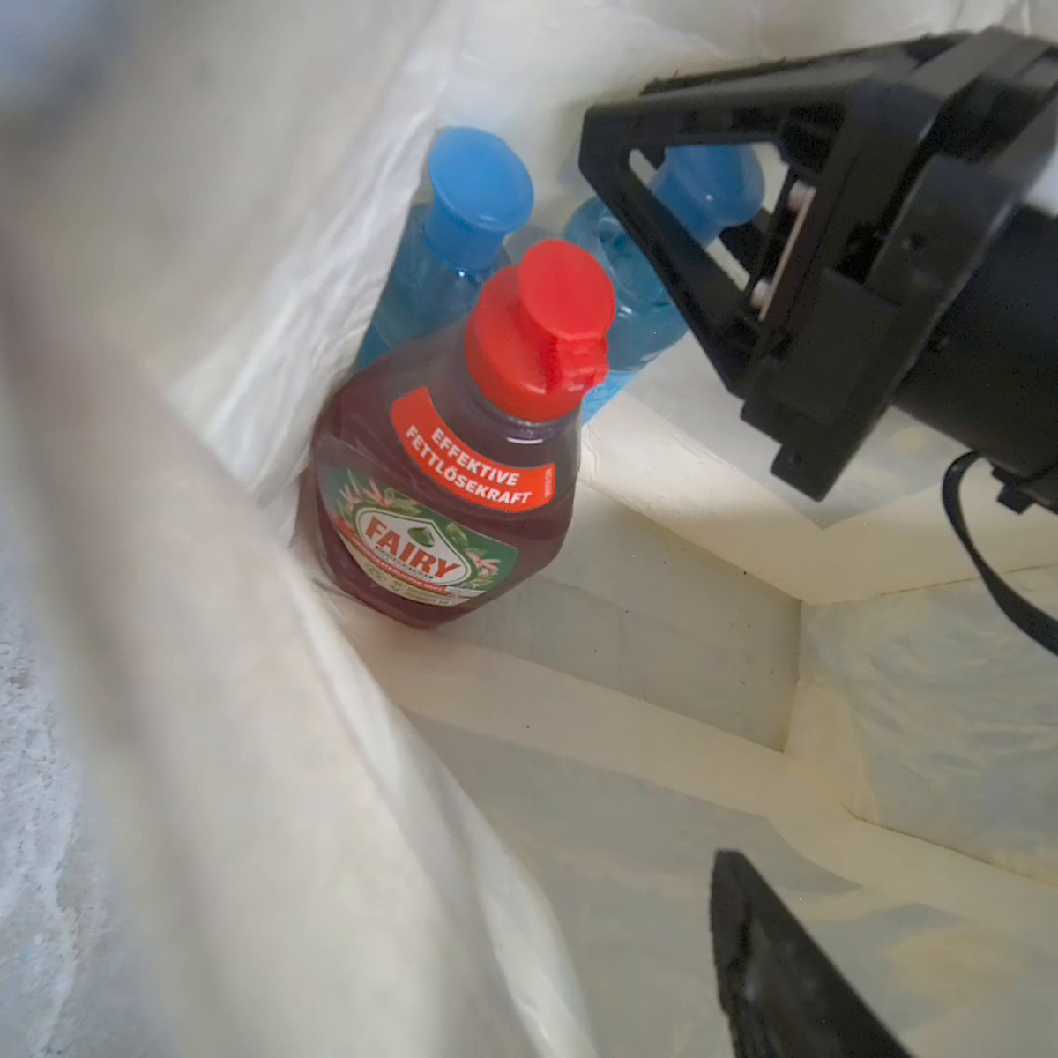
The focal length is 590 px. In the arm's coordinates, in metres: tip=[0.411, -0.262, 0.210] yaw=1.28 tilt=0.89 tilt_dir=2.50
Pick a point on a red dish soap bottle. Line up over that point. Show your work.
Red dish soap bottle: at (450, 495)
Going straight down, the gripper lands at: (383, 807)
Gap right in the picture: about -0.010 m (measured parallel to the ground, though from here the point appears right of the landing spot)
Gap up in the picture: about 0.078 m
Picture right, in the arm's axes = (cos(yaw), sin(yaw)) = (cos(1.28), sin(1.28)) = (0.287, 0.958)
Picture up, in the arm's axes = (-sin(yaw), cos(yaw)) = (-0.958, 0.287)
Move = gap right * picture right + gap up * picture up = -0.010 * (0.287, 0.958) + 0.078 * (-0.958, 0.287) = (-0.078, 0.013) m
Target = tip + move = (0.411, -0.262) + (-0.078, 0.013) = (0.333, -0.249) m
Distance to move = sqrt((-0.078)^2 + 0.013^2) = 0.079 m
Lined up to begin with (within 0.02 m)? 0.079 >= 0.02, so no
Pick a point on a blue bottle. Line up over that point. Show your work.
Blue bottle: at (453, 229)
Going straight down, the gripper lands at: (383, 807)
Gap right in the picture: about -0.016 m (measured parallel to the ground, though from here the point appears right of the landing spot)
Gap up in the picture: about 0.148 m
Picture right, in the arm's axes = (cos(yaw), sin(yaw)) = (cos(1.28), sin(1.28)) = (0.287, 0.958)
Picture up, in the arm's axes = (-sin(yaw), cos(yaw)) = (-0.958, 0.287)
Move = gap right * picture right + gap up * picture up = -0.016 * (0.287, 0.958) + 0.148 * (-0.958, 0.287) = (-0.146, 0.027) m
Target = tip + move = (0.411, -0.262) + (-0.146, 0.027) = (0.265, -0.235) m
Distance to move = sqrt((-0.146)^2 + 0.027^2) = 0.148 m
Lined up to begin with (within 0.02 m)? 0.148 >= 0.02, so no
